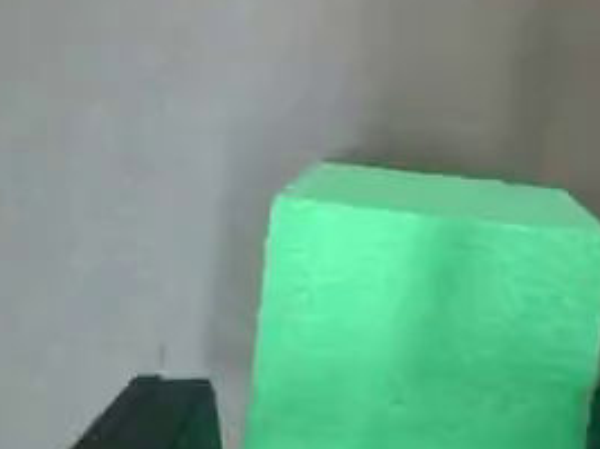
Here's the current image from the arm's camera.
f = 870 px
### The spot at (394, 171) and the green cube @ (428, 355): distance? Use metres. Roughly is fine. Digits only.
0.06

### The spot at (113, 86) and the spot at (210, 438): distance? Use metres. Roughly is fine. Digits only.
0.10

### The spot at (264, 99) and the spot at (461, 299): distance? Use metres. Roughly is fine. Digits only.
0.08

### The spot at (165, 317) and the spot at (535, 104): distance? Use metres. Roughly is fine. Digits only.
0.10

### I'd like the distance from the camera to the spot at (461, 299). Use metres. Roughly is fine. Digits only.
0.15

### Which sits in front relative to the camera, the green cube @ (428, 355) or the spot at (113, 86)?
green cube @ (428, 355)

